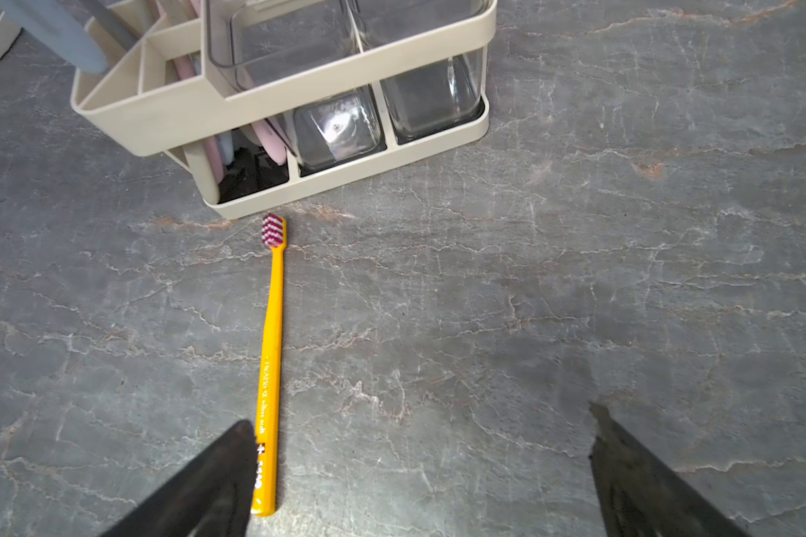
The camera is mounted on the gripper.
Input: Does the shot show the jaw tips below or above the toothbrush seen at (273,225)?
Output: Below
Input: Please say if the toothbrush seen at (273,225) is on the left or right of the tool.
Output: Left
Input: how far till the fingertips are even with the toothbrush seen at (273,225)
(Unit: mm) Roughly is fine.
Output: 169 millimeters
